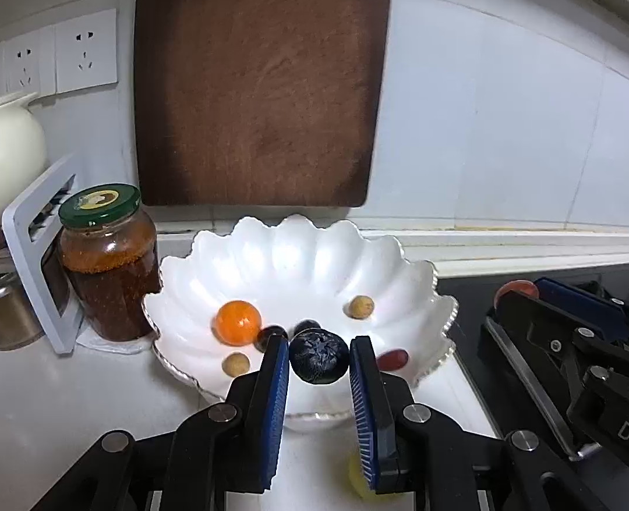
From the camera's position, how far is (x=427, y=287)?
0.354 metres

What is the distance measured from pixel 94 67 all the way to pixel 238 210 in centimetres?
25.6

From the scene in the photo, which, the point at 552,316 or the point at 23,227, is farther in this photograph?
the point at 23,227

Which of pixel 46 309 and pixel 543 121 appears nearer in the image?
pixel 46 309

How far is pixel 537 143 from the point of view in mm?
443

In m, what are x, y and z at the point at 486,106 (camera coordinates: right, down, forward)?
(0.227, -0.197, 0.406)

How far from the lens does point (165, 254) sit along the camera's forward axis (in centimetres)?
43.9

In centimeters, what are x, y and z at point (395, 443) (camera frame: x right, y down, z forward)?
(1.8, 4.1, 7.0)

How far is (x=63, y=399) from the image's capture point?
257 millimetres

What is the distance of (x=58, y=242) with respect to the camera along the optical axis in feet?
0.912

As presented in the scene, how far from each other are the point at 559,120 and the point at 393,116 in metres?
0.281

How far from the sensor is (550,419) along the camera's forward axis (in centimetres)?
25.5

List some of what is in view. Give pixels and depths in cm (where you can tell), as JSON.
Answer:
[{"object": "small orange mandarin", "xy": [239, 323], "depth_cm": 32.1}, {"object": "pale brown longan", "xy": [359, 306], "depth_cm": 37.1}, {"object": "white scalloped ceramic bowl", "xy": [299, 255], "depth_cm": 43.8}, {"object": "green lid", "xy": [99, 206], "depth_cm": 27.3}, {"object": "dark wooden cutting board", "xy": [265, 45], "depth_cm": 31.5}, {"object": "white table", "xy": [2, 417]}]

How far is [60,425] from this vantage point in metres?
0.233

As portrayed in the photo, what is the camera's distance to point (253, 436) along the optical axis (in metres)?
0.072

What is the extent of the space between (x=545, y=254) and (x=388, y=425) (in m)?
0.609

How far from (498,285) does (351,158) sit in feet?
0.889

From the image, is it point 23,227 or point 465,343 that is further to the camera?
point 465,343
